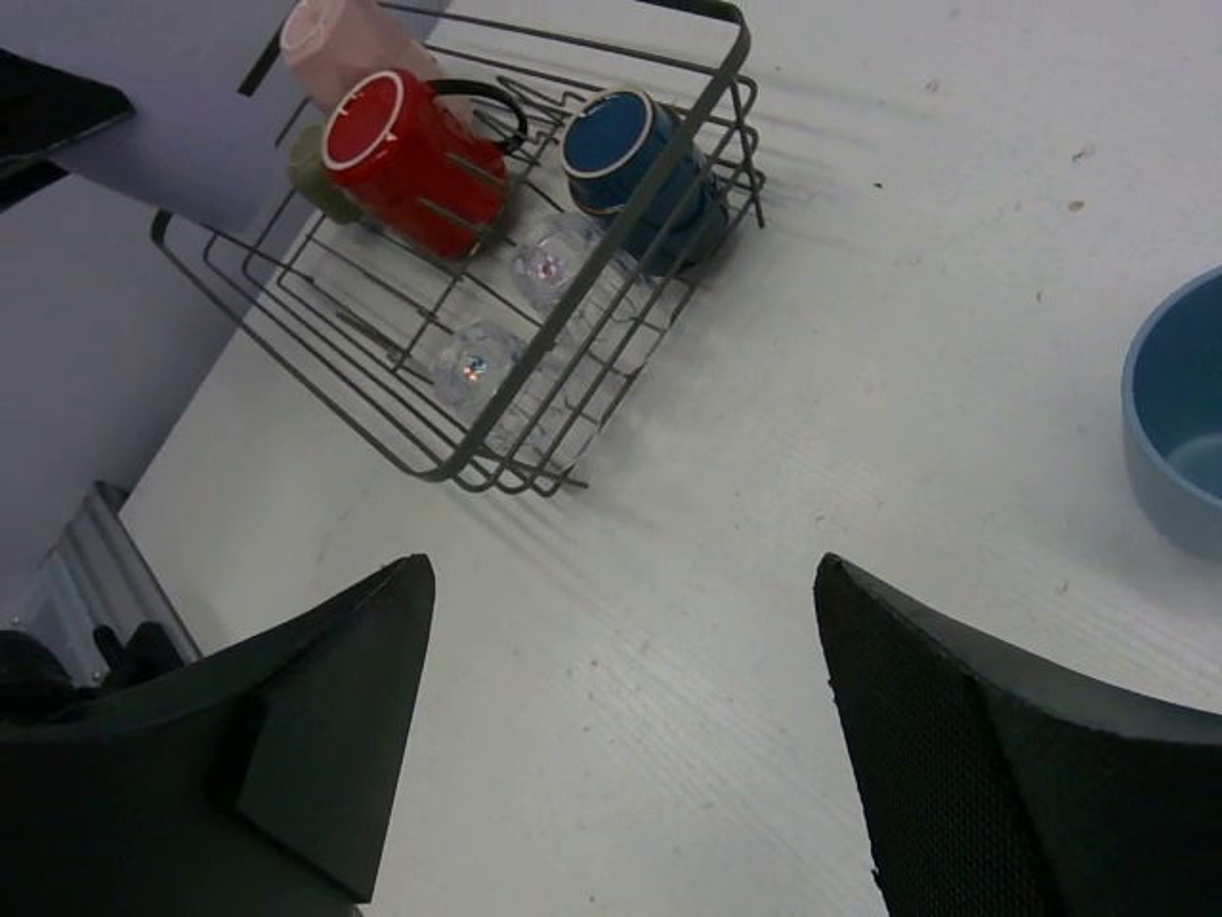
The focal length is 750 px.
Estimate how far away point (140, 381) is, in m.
0.663
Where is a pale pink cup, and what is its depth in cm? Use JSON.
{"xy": [337, 42], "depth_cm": 46.0}
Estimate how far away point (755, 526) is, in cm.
35.8
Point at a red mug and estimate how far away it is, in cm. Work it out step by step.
Position in the image: (401, 153)
Opposite edges: (338, 106), (505, 189)
Apparent size = √((505 − 338)² + (189 − 106)²) = 186 px
Actual size ≈ 11.2 cm
Distance from the camera = focal length × actual size / apparent size = 750 × 11.2 / 186 = 45.2 cm
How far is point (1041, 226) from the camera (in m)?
0.337
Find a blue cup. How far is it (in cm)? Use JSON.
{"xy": [1173, 367], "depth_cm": 23.9}
